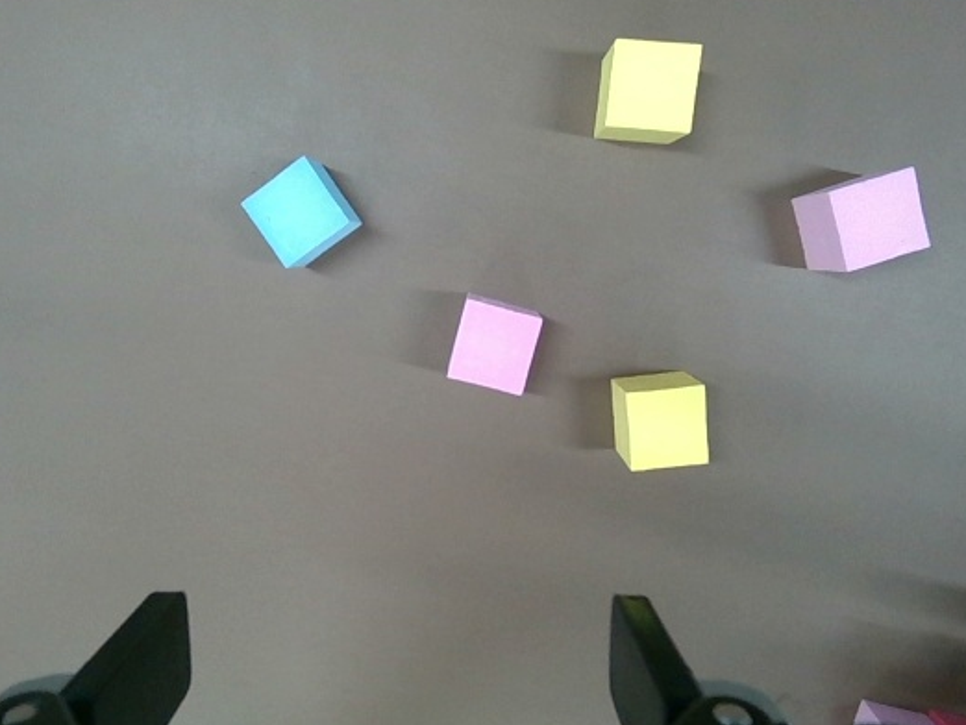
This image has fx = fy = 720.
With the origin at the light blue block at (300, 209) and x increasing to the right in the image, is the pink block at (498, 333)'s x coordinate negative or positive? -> positive
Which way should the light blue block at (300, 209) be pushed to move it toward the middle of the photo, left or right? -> right
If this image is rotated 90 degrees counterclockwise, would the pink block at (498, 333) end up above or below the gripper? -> above
